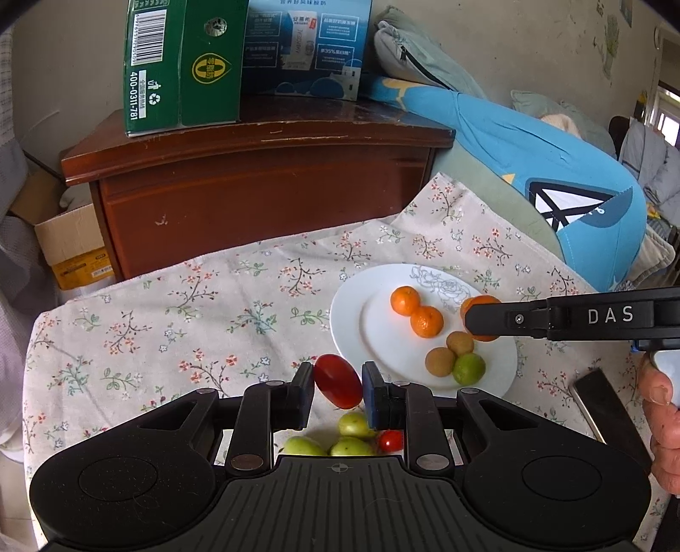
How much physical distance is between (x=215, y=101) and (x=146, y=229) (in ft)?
0.508

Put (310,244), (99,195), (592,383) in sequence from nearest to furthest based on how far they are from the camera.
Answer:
(99,195) < (592,383) < (310,244)

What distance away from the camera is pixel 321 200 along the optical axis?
39.5 cm

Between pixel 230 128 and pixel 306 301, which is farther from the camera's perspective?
pixel 306 301

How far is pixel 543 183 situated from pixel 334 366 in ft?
1.124

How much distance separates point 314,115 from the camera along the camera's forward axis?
13.03 inches

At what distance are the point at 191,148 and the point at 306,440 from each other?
273 mm

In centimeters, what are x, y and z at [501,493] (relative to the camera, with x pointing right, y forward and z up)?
(3.1, 4.7, -3.9)

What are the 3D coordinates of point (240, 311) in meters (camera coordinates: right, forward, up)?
(-0.103, 0.313, -0.019)

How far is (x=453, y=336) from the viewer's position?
294mm

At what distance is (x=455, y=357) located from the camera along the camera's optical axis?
27.7 cm

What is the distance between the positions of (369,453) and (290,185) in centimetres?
29.7

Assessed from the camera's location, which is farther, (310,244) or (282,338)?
(310,244)

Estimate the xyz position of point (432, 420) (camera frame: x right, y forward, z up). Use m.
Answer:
(0.025, 0.079, -0.034)

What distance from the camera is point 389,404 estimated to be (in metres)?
0.103

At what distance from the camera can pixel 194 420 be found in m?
0.075

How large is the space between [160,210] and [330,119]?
209 mm

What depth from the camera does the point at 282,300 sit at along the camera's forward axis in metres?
0.334

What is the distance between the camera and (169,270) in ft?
1.093

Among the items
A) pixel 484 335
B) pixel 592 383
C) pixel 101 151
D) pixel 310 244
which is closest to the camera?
pixel 484 335

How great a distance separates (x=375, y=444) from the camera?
224 mm

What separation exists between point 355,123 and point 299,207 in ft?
0.414

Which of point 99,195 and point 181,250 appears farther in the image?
point 181,250
